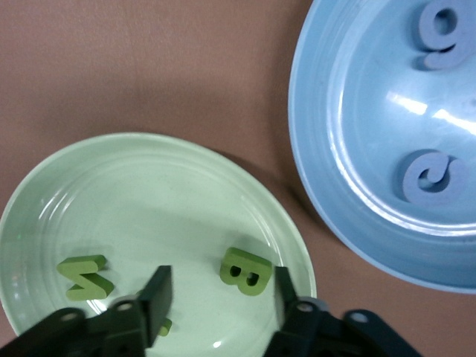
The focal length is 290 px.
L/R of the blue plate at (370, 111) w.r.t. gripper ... Right
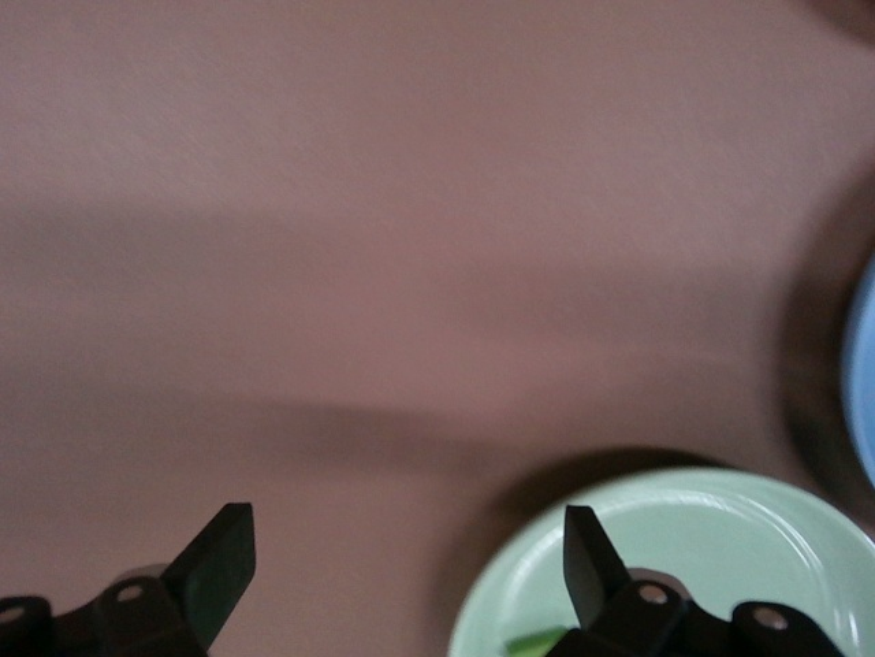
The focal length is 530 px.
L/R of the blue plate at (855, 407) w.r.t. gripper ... Right
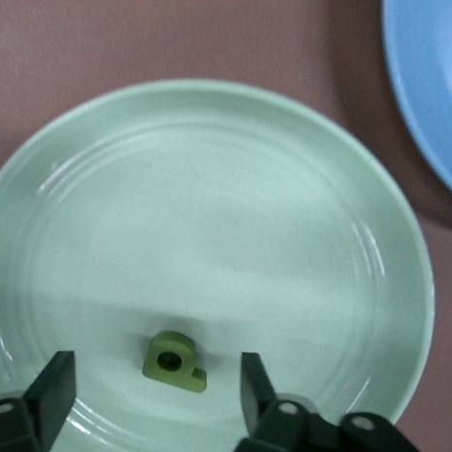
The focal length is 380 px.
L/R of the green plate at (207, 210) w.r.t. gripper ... Right
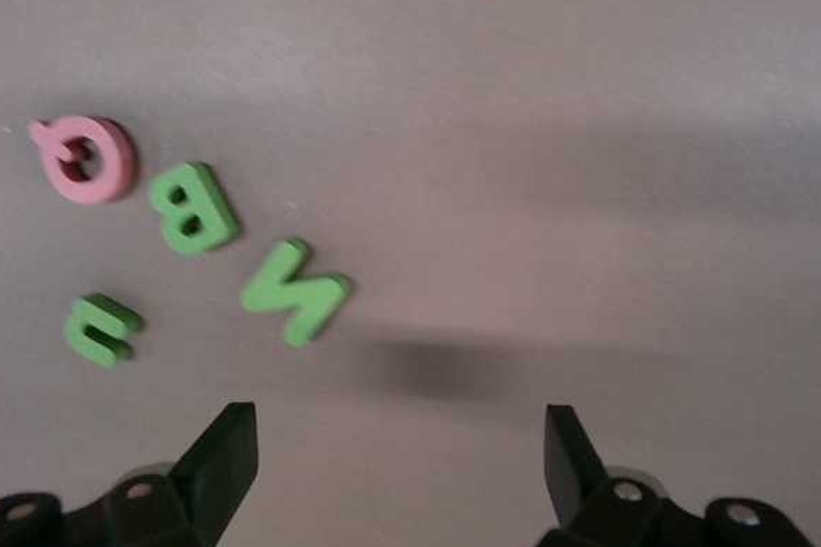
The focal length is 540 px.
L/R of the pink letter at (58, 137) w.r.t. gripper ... Left
